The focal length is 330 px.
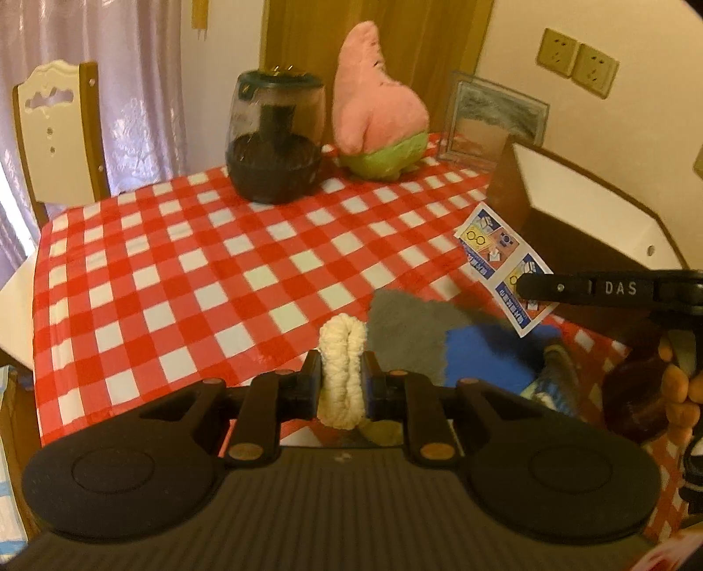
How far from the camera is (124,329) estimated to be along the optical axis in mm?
251

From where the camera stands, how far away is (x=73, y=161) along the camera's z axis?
0.544 metres

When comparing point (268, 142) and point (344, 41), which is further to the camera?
point (344, 41)

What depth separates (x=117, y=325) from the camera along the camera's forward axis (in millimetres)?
251

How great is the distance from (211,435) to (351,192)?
410 millimetres

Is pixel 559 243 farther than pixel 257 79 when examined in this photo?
No

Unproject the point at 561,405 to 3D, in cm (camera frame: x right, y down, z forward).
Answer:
(17.8, 10.4, 21.1)

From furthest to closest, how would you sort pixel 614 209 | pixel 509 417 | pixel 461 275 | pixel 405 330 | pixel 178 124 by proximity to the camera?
1. pixel 178 124
2. pixel 614 209
3. pixel 461 275
4. pixel 405 330
5. pixel 509 417

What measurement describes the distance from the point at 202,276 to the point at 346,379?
23.3 cm

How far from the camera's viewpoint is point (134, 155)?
1036mm

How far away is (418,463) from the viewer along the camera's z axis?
0.056 meters

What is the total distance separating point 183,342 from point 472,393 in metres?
0.248

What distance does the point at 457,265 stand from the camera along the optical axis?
375mm

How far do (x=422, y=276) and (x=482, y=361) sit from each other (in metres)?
0.118

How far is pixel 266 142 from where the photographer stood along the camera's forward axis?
0.371 meters

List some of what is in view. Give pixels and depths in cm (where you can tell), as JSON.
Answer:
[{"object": "red-and-white checked tablecloth", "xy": [185, 281], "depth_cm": 30.2}, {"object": "chair", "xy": [57, 136]}, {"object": "cream twisted rope", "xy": [342, 374]}]

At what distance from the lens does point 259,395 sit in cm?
8.3

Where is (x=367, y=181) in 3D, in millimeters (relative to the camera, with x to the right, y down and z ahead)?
(35, -144, 471)
